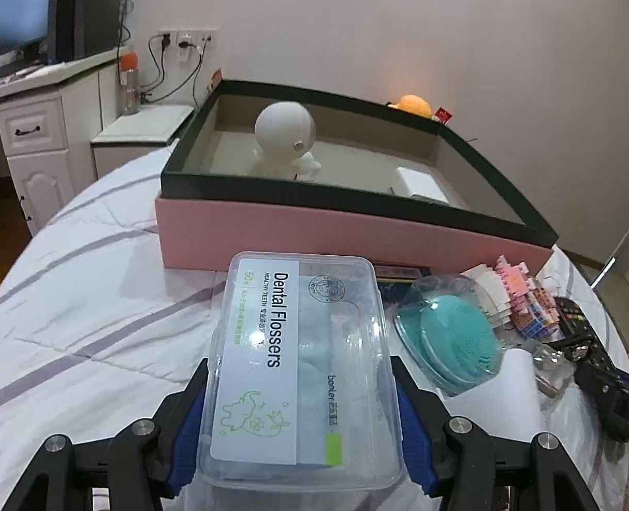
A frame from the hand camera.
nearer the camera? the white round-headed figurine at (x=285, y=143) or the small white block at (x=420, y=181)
The white round-headed figurine is in front.
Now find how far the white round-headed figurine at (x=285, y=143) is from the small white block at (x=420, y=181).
~0.130 m
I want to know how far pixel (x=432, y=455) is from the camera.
That's 0.063 m.
